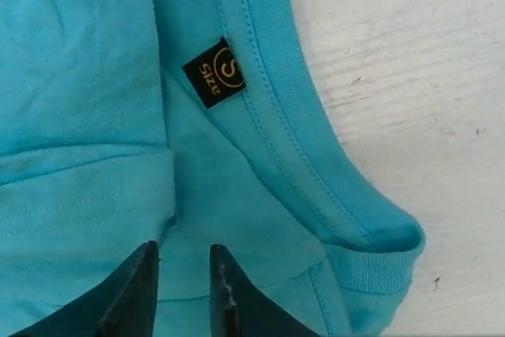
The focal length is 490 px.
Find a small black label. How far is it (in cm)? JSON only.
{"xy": [215, 75], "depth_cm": 15.6}
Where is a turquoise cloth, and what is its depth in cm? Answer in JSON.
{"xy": [11, 131], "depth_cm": 15.9}
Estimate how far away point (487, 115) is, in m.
0.16
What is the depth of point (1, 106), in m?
0.15
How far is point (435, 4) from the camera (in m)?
0.15
